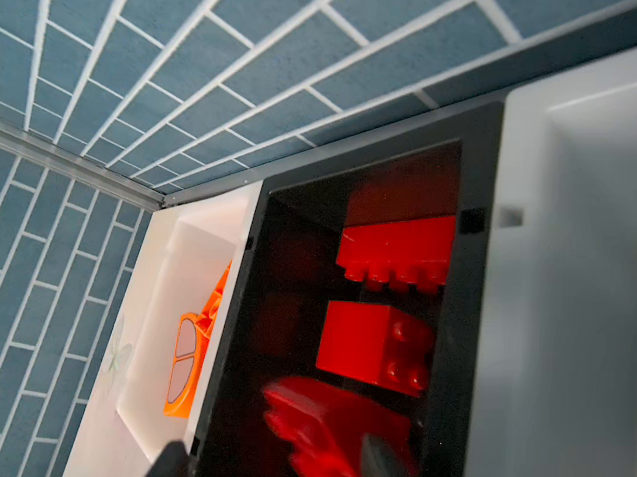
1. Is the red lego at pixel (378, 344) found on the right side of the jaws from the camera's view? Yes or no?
yes
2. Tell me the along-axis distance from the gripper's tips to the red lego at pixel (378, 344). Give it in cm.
The along-axis distance from the fingertips to the red lego at pixel (378, 344) works out to 7.0 cm.
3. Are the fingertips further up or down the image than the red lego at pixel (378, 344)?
The fingertips are further down in the image.
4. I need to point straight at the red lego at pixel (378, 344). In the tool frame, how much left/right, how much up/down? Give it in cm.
The in-plane displacement from the gripper axis to the red lego at pixel (378, 344) amounts to 4.8 cm right and 3.0 cm down.
